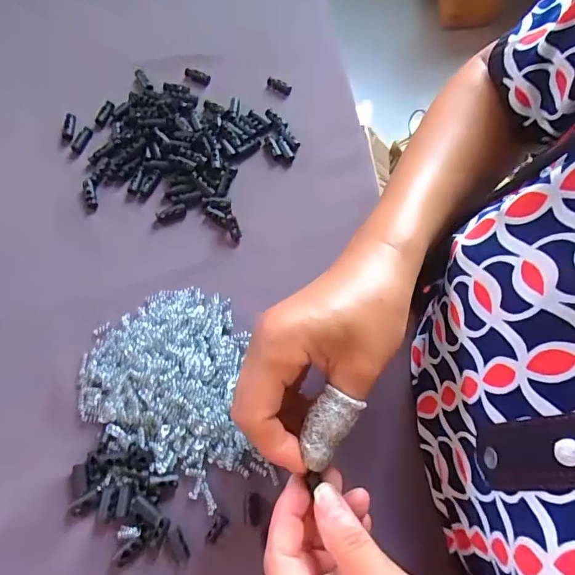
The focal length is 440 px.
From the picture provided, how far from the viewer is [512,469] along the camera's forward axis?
20.1cm

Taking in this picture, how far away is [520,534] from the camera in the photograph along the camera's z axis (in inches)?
7.57

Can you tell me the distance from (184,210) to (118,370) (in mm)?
139

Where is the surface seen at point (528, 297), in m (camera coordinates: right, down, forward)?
(0.111, 0.005, 0.201)

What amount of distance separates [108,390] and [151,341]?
4.3 centimetres

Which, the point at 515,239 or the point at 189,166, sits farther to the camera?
the point at 189,166

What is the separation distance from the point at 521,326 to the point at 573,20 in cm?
17.7

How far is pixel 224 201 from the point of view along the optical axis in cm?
36.5

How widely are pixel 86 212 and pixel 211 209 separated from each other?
10.3 centimetres

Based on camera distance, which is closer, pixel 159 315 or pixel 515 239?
pixel 515 239

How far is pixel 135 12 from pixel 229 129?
0.40 meters

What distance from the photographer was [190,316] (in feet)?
1.03

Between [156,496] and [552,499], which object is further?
[156,496]

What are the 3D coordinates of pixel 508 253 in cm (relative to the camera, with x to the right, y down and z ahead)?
(10.9, -1.7, 21.6)

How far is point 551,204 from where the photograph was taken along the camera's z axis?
204 millimetres

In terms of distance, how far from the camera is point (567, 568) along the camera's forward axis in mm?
168

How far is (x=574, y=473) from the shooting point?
17.6 centimetres

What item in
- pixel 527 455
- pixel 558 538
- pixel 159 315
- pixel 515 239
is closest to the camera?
pixel 558 538

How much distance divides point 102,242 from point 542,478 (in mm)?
339

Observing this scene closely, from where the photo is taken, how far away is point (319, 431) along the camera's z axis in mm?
222

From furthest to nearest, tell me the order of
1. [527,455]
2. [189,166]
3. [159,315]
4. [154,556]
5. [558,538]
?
[189,166]
[159,315]
[154,556]
[527,455]
[558,538]

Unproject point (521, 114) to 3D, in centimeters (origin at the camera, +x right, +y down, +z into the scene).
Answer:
(15.3, -11.4, 28.7)

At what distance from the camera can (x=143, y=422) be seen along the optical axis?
0.28 metres
